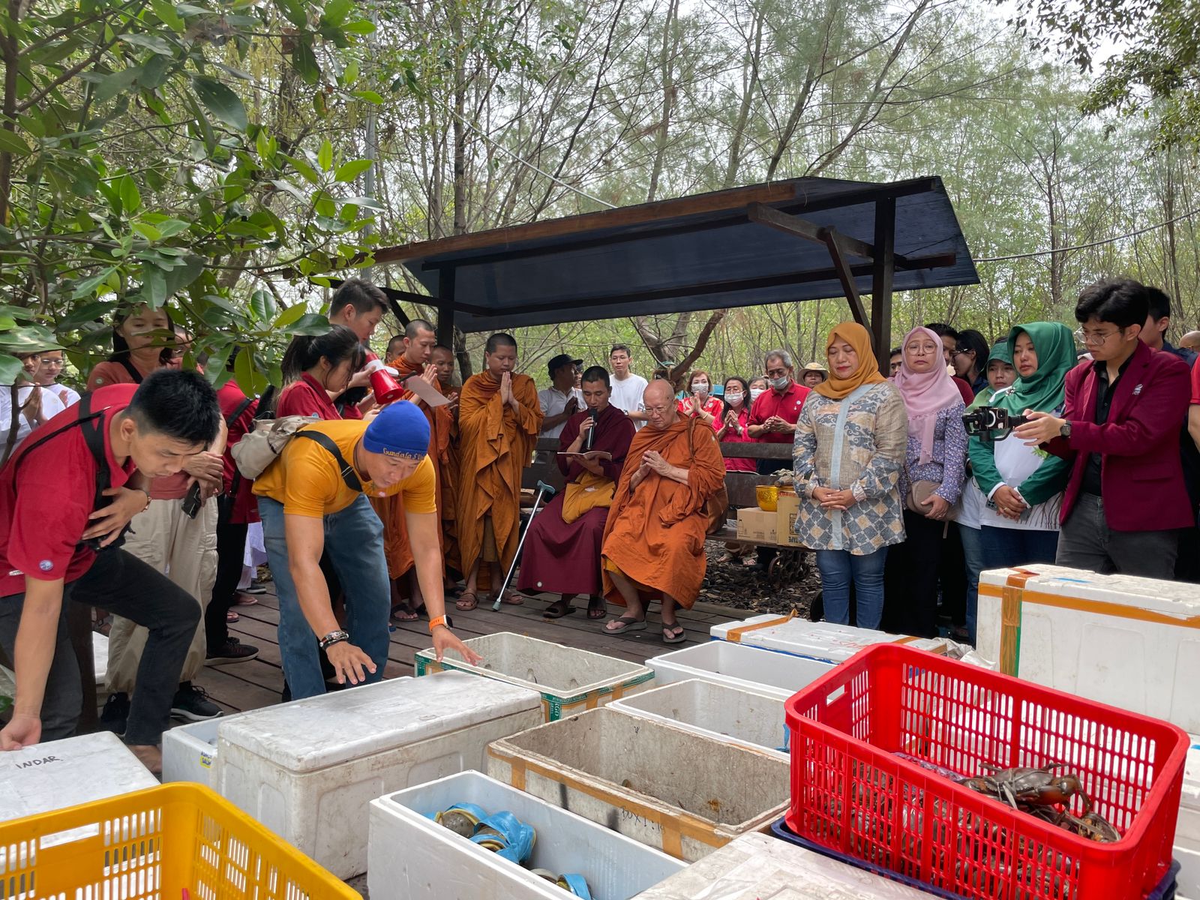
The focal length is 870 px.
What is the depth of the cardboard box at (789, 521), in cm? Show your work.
Endpoints: (787, 492), (788, 544)
Physical size ≈ 31.4 cm
Size in the image = √((788 − 787)² + (544 − 492)²) = 52 px
Distance from the camera = focal length × physical size ÷ size in the image = 870 × 31.4 ÷ 52 = 525.3 cm
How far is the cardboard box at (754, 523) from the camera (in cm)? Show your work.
Endpoints: (736, 525), (776, 525)
Physical size ≈ 25.1 cm
Size in the image = 776 − 736 = 40 px
Distance from the camera = focal length × physical size ÷ size in the image = 870 × 25.1 ÷ 40 = 545.9 cm
